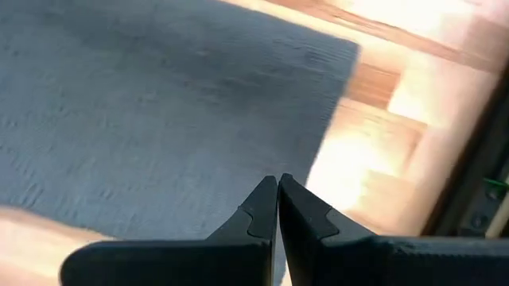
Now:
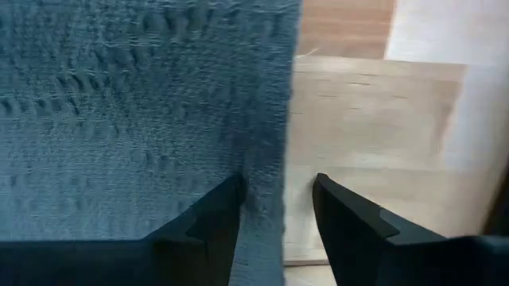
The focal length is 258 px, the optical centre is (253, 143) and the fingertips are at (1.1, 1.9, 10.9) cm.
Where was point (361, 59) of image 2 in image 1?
[375, 107]
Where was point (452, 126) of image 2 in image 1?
[416, 156]
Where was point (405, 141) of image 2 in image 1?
[389, 158]
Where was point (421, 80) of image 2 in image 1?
[403, 126]
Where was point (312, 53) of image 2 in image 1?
[351, 98]
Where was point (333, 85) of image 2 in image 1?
[357, 117]
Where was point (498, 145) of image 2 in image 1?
[440, 174]
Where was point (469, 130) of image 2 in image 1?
[425, 161]
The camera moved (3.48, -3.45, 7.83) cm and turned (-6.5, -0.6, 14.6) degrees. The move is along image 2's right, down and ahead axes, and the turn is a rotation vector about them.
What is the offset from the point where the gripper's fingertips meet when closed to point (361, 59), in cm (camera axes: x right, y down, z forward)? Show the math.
Match in image 1: (375, 107)
Lens distortion: small
Without the rotation = (375, 107) rotated by (6.5, 0.6, -14.6) degrees = (365, 45)
Disparity in y = 45 - 59 = -14 px
Pixels from centre = 45 - 143 = -98 px
Depth = (focal length * move down - pixels from centre * move ahead) / disparity = (258 * (-3.45) - (-98) * 7.83) / (-14) = (-890.1 - (-767.34)) / (-14) = -122.76 / (-14) = 8.8 cm
Right of the camera = (x - centre x) * depth / focal length = (361 - 253) * 8.8 / 258 = 3.7 cm
Down from the camera = (y - centre y) * depth / focal length = (59 - 143) * 8.8 / 258 = -2.9 cm
Offset = (right, down, depth) - fingertips = (3.7, -2.9, 8.8) - (1.1, 1.9, 10.9) = (2.6, -4.8, -2.1) cm
If I closed now, would that point be between the fingertips? no
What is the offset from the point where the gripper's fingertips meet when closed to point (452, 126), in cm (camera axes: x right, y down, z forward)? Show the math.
Match in image 1: (416, 156)
Lens distortion: small
Without the rotation = (416, 156) rotated by (6.5, 0.6, -14.6) degrees = (416, 84)
Disparity in y = 84 - 126 = -42 px
Pixels from centre = 84 - 143 = -59 px
Depth = (focal length * move down - pixels from centre * move ahead) / disparity = (258 * (-3.45) - (-59) * 7.83) / (-42) = (-890.1 - (-461.97)) / (-42) = -428.13 / (-42) = 10.2 cm
Right of the camera = (x - centre x) * depth / focal length = (452 - 253) * 10.2 / 258 = 7.9 cm
Down from the camera = (y - centre y) * depth / focal length = (126 - 143) * 10.2 / 258 = -0.7 cm
Offset = (right, down, depth) - fingertips = (7.9, -0.7, 10.2) - (1.1, 1.9, 10.9) = (6.8, -2.6, -0.7) cm
If I closed now, would that point be between the fingertips? no
